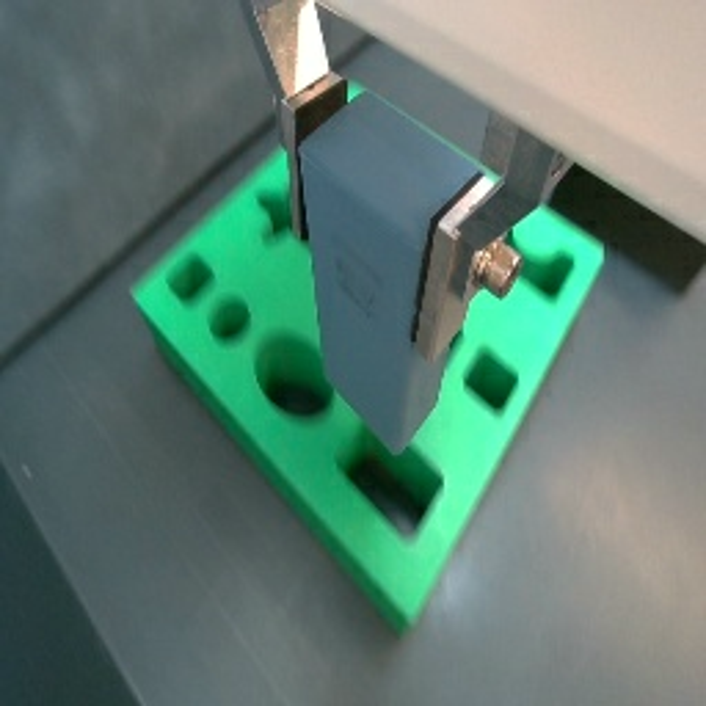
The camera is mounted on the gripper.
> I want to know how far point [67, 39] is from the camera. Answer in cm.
31.5 centimetres
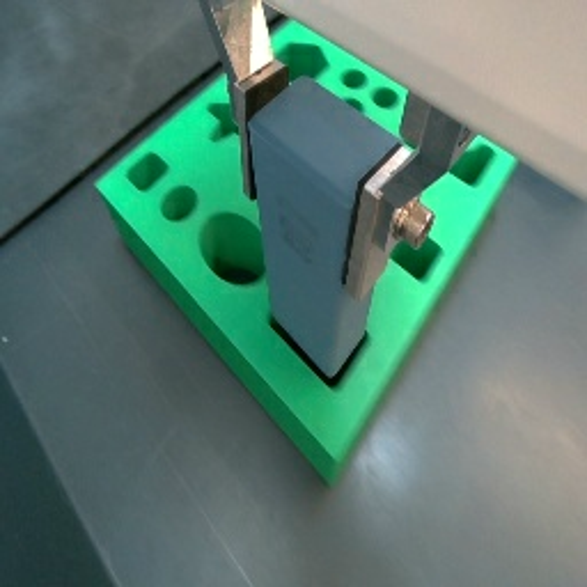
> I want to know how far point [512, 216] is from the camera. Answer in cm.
29.9 centimetres
